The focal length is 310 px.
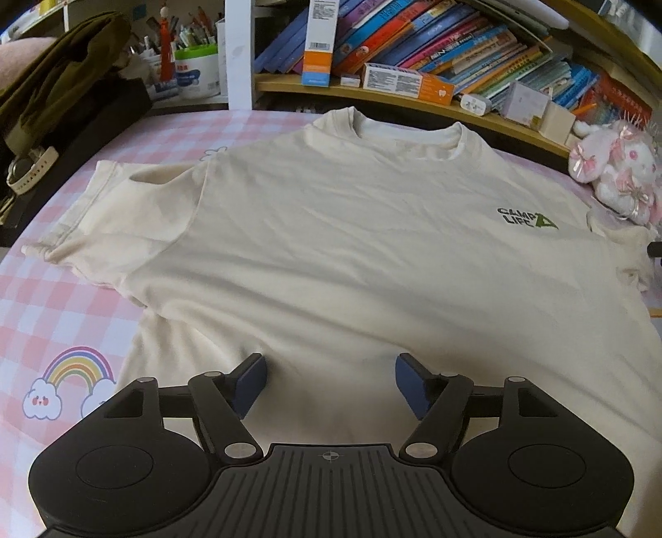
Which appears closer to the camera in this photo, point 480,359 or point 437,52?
point 480,359

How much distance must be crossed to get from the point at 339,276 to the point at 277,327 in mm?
55

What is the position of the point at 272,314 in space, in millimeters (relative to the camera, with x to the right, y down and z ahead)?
(-35, 17, 181)

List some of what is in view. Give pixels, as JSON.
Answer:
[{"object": "checked desk", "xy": [37, 315]}]

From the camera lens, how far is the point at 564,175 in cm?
40.9

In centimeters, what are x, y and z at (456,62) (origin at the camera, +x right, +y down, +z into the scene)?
(20.8, -37.4, 38.7)

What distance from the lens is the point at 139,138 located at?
1.113 ft

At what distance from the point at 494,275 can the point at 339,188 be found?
0.155 meters

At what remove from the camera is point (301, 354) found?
0.547 ft

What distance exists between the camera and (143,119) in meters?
0.388

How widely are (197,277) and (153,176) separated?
15.2cm

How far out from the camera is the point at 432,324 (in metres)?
0.186

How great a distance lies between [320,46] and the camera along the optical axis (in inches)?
13.16

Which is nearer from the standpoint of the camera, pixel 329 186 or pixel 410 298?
pixel 410 298

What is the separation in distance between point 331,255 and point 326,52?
1.076 ft

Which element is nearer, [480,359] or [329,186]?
[480,359]

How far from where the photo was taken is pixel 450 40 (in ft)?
1.157

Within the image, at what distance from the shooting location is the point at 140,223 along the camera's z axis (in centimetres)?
22.6
